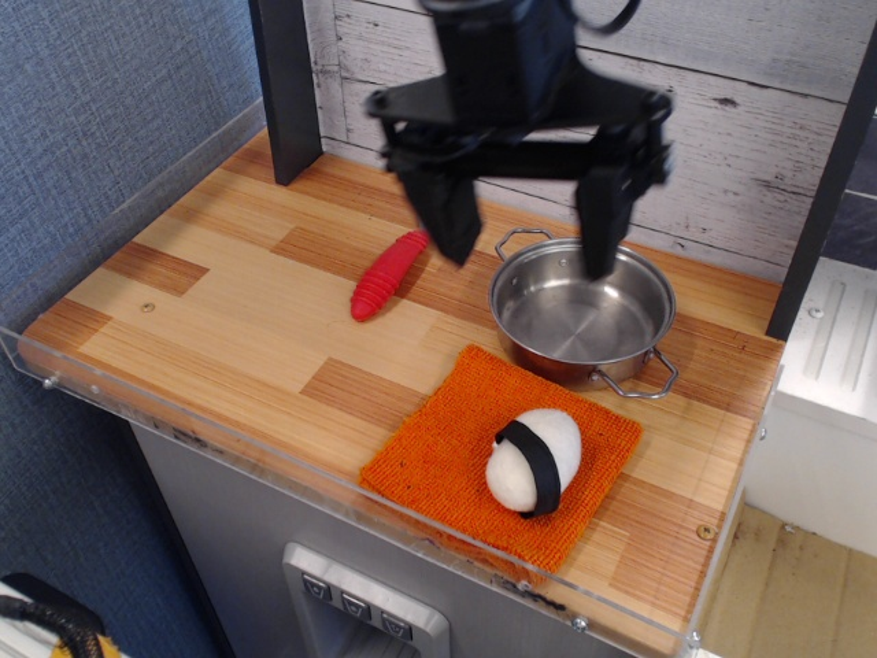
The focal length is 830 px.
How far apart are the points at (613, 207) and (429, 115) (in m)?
0.067
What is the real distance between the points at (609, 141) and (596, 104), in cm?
1.2
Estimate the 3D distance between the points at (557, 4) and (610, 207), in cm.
6.5
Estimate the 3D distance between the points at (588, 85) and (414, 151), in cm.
6.2
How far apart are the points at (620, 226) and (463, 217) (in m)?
0.065
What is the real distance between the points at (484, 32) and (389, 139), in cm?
6.7
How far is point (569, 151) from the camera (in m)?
0.272
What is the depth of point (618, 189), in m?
0.261
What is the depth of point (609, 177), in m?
0.259
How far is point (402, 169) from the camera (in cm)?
28.7
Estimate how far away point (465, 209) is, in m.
0.314
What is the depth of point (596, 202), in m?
0.268
